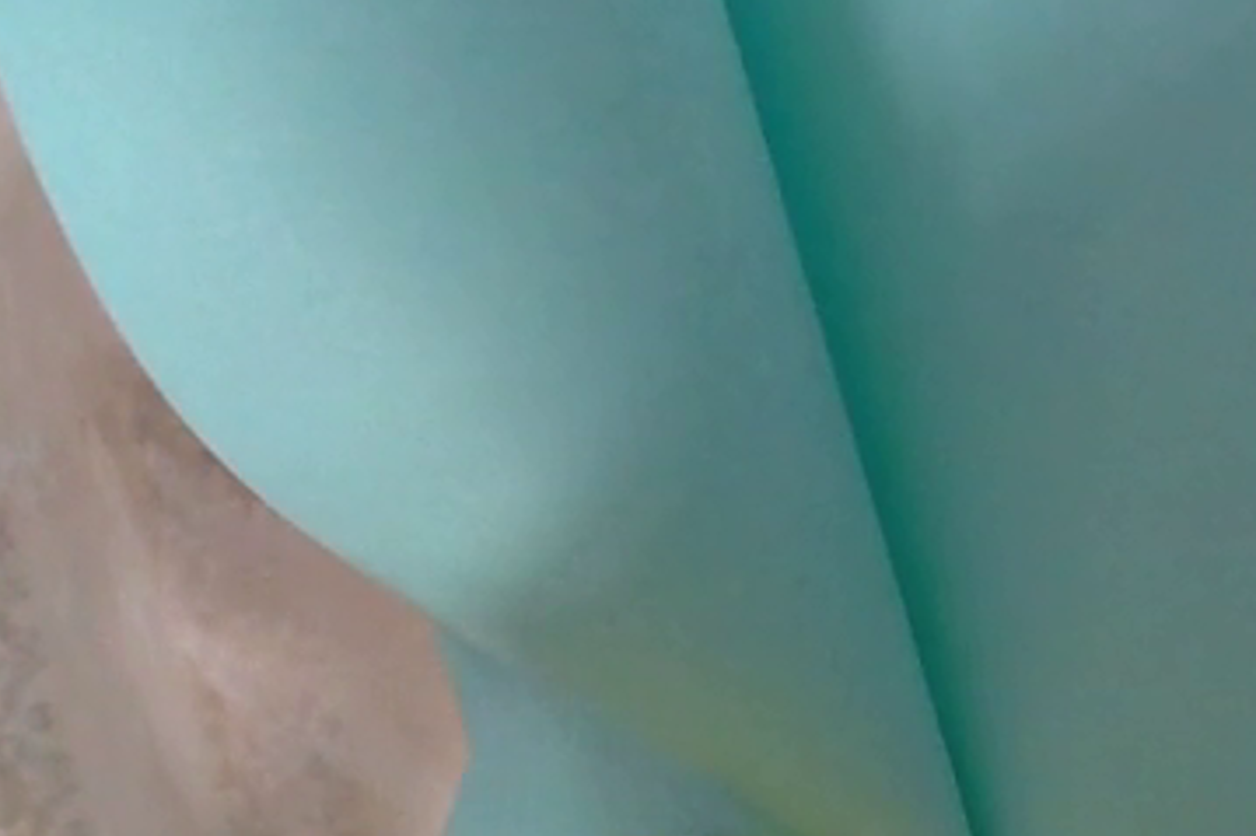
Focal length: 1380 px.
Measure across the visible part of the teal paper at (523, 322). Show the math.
Actual size ≈ 3.0 cm
Edges: (186, 421), (787, 245)
Size in pixels = √((787 − 186)² + (421 − 245)²) = 626 px
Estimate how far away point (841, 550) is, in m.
0.07
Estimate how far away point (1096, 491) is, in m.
0.07
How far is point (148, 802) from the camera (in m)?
0.20
